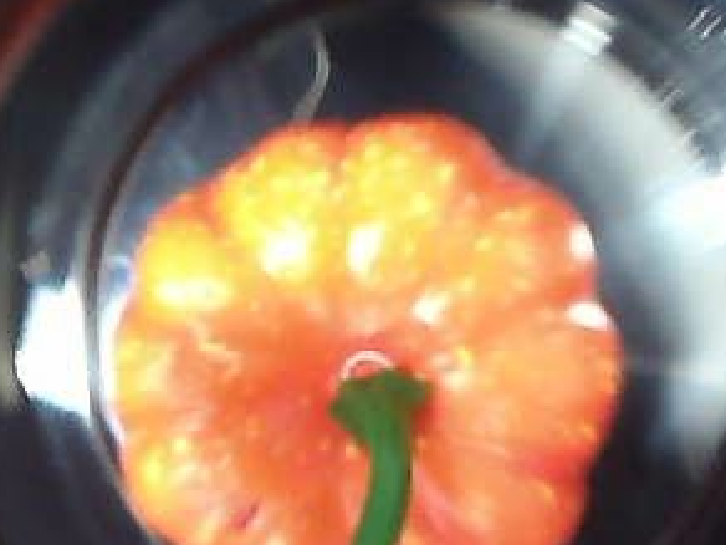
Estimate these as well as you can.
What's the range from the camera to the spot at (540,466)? approx. 15.6 centimetres
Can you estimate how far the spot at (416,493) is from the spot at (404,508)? approx. 0.7 centimetres
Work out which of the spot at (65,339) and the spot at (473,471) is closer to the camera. the spot at (473,471)
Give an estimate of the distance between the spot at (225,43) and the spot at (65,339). approx. 6.6 centimetres
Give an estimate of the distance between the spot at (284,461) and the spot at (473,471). approx. 2.6 centimetres
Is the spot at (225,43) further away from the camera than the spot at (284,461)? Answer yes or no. yes
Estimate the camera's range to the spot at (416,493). approx. 15.6 centimetres
